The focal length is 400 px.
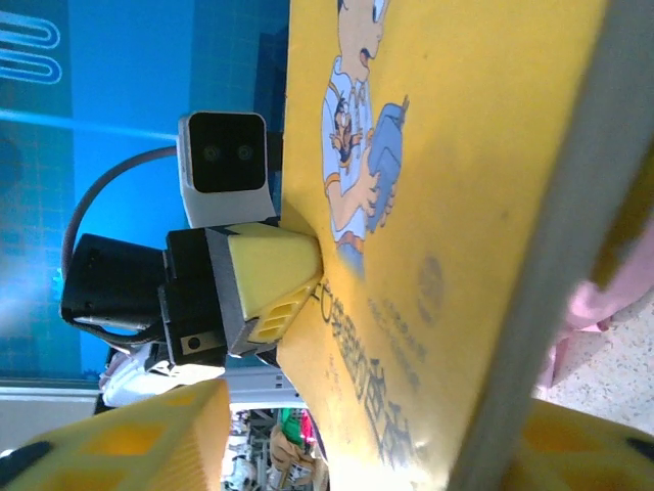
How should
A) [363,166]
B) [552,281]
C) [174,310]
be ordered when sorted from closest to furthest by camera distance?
[552,281] < [363,166] < [174,310]

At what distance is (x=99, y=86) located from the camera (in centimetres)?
65.3

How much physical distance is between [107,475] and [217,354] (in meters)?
0.146

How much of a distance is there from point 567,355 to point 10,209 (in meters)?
0.850

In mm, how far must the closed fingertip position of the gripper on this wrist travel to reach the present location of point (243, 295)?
66

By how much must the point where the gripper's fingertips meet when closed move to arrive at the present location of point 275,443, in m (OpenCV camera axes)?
(-0.148, 0.498, 1.002)

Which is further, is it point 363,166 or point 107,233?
point 107,233

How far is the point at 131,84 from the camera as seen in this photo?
2.166 ft

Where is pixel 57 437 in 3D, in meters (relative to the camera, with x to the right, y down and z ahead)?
(-0.045, 0.031, 0.066)

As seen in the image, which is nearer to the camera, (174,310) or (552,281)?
(552,281)

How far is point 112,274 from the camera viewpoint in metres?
0.243

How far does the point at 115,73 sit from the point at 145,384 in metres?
0.527

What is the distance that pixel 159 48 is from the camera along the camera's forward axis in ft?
2.144

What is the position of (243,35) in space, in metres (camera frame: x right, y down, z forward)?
(-0.145, -0.367, 0.680)

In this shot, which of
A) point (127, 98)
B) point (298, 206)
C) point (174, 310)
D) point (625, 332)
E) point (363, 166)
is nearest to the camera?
point (363, 166)

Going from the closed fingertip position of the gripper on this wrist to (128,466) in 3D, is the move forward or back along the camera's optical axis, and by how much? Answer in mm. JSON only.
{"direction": "back", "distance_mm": 35}

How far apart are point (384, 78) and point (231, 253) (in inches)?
3.53

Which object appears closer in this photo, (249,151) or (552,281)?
(552,281)

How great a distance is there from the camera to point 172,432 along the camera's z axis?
6.7 cm

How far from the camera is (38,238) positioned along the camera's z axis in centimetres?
71.1

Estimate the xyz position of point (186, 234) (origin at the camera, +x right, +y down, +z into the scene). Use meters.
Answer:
(-0.070, -0.007, 0.197)

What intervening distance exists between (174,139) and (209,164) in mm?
548

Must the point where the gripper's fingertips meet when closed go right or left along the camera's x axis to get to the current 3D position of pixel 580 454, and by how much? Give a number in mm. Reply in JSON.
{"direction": "right", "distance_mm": 36}

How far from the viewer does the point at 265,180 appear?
225 mm

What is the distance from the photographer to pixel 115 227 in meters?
0.711

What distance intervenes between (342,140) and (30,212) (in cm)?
78.7

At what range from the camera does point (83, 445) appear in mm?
63
